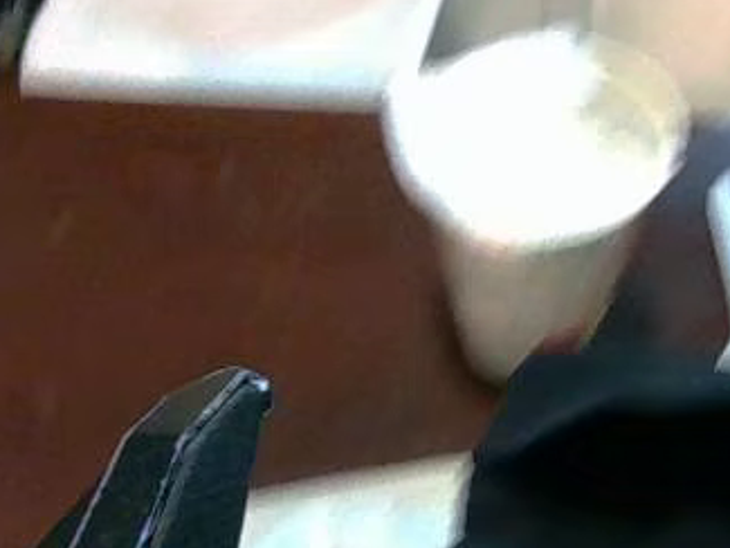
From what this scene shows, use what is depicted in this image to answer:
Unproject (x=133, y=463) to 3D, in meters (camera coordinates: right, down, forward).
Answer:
(-0.021, 0.017, 0.086)

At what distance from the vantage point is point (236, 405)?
10.0 cm

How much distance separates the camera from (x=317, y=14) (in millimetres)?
877

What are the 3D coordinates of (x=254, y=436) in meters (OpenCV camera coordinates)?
(-0.012, 0.018, 0.106)

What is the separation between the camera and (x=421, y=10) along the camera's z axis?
2.784ft

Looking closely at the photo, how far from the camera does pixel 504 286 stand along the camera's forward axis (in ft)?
1.28

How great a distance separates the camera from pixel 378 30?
33.64 inches

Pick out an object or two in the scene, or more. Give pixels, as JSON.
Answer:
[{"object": "white cup", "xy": [535, 180]}]

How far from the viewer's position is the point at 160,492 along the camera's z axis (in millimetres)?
82

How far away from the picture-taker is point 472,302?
0.41 m

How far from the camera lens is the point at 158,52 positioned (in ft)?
2.90
